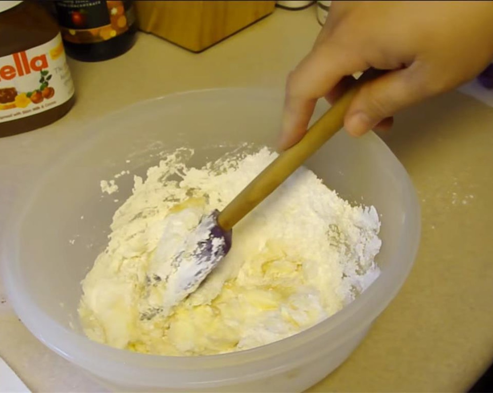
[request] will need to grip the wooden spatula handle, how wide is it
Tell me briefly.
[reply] About 0.5 inches.
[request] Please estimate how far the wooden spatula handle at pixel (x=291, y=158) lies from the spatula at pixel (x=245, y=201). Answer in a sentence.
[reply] It's about 1.8 inches.
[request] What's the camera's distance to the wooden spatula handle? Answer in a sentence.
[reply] The wooden spatula handle sits about 21.4 inches away.
